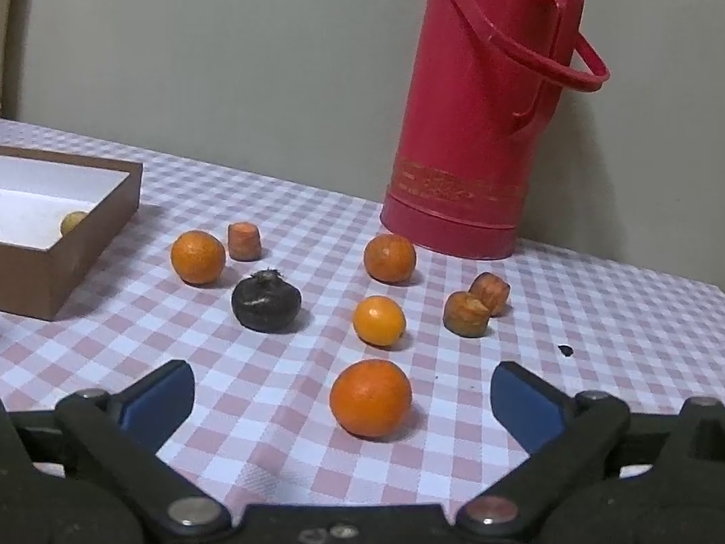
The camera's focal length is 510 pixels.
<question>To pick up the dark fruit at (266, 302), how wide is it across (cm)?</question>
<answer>I'd say 4.3 centimeters.</answer>
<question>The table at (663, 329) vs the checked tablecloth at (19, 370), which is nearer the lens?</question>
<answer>The checked tablecloth.</answer>
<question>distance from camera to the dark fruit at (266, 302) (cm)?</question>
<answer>It's about 30.4 centimeters away.</answer>
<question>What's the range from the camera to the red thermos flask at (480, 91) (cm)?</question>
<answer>Estimated at 44.5 centimeters.</answer>
